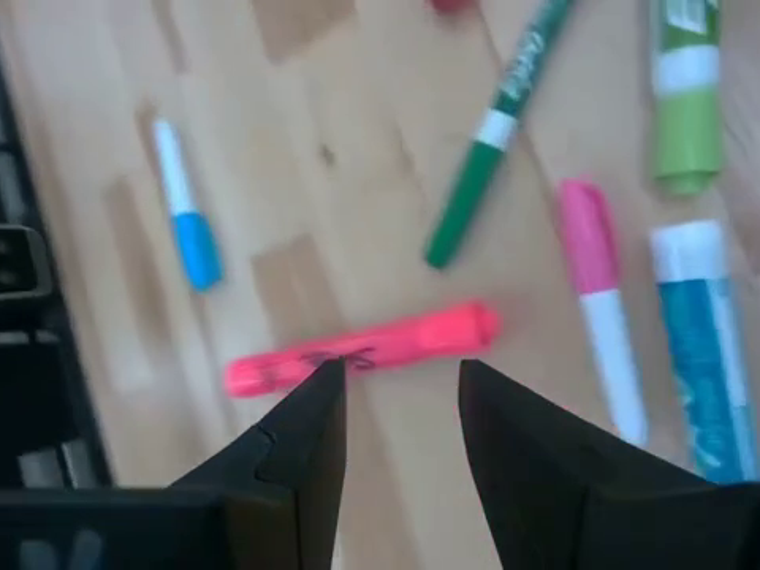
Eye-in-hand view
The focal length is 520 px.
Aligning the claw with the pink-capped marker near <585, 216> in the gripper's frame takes 6.2 centimeters to the right and 2.0 centimeters up.
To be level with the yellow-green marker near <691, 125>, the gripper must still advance 5.5 centimeters.
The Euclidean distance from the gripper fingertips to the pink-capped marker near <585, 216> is 9.1 centimeters.
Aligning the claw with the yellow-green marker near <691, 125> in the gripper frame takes 8.5 centimeters to the right and 4.8 centimeters up.
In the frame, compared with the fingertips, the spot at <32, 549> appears lower.
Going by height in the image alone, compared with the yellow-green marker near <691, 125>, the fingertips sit lower.
